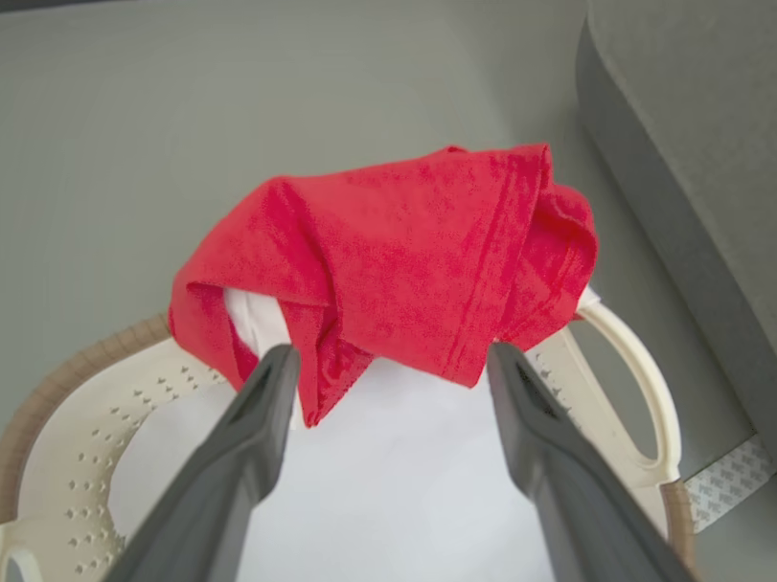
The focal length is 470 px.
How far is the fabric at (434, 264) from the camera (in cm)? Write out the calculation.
Physical size ≈ 20.4 cm
Opposite edges: (172, 333), (591, 224)
Size in the image = √((591 - 172)² + (333 - 224)²) = 433 px
Distance from the camera = focal length · physical size / size in the image = 470 · 20.4 / 433 = 22.1 cm
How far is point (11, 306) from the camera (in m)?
0.34
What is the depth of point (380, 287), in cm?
21.3
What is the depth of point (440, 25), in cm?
53.2
